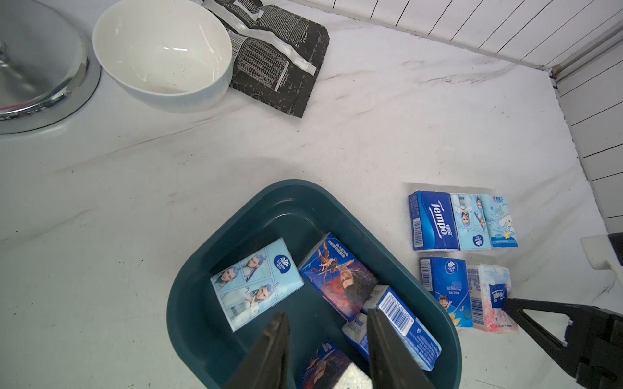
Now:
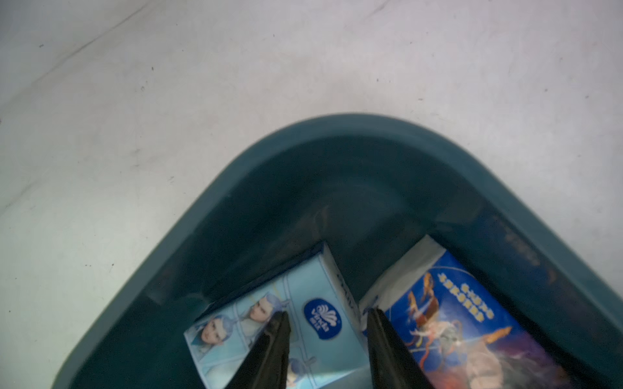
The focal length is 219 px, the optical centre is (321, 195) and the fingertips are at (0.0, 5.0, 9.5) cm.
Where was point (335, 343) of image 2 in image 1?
[287, 274]
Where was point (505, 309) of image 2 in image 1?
[351, 252]
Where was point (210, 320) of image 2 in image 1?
[226, 270]
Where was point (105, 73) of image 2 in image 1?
[161, 154]
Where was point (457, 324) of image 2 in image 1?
[335, 259]
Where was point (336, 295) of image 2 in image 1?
[288, 253]
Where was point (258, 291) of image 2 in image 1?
[252, 254]
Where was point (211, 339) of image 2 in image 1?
[226, 278]
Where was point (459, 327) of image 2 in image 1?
[336, 260]
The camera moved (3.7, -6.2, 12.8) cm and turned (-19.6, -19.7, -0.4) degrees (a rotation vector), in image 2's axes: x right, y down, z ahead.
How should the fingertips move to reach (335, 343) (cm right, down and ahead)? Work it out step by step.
Same point in image 1: (287, 274)
Lens distortion: small
Corrected for the turn = (287, 274) rotated by (19.6, 19.7, 0.4) degrees = (363, 195)
Disparity in y = 195 - 343 = -148 px
Pixels from centre = 195 - 195 = 0 px
Depth = (focal length * move down - pixels from centre * move ahead) / disparity = (219 * (-6.2) - 0 * 12.8) / (-148) = (-1357.8 - 0) / (-148) = -1357.8 / (-148) = 9.2 cm
Right of the camera ≈ 0.6 cm
Down from the camera ≈ 5.8 cm
Offset = (right, down, depth) - fingertips = (0.6, 5.8, 9.2) - (0.0, 5.0, 9.5) = (0.6, 0.8, -0.3) cm
Would the fingertips close on that exact spot? yes
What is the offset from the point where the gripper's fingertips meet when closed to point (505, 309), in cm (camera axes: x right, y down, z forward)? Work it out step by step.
Same point in image 1: (351, 252)
Lens distortion: small
Corrected for the turn = (351, 252) rotated by (19.6, 19.7, 0.4) degrees = (433, 178)
Disparity in y = 178 - 309 = -131 px
Pixels from centre = 178 - 195 = -17 px
Depth = (focal length * move down - pixels from centre * move ahead) / disparity = (219 * (-6.2) - (-17) * 12.8) / (-131) = (-1357.8 - (-217.6)) / (-131) = -1140.2 / (-131) = 8.7 cm
Right of the camera ≈ 7.3 cm
Down from the camera ≈ 4.3 cm
Offset = (right, down, depth) - fingertips = (7.3, 4.3, 8.7) - (0.0, 5.0, 9.5) = (7.3, -0.7, -0.8) cm
Would the fingertips close on that exact spot? no
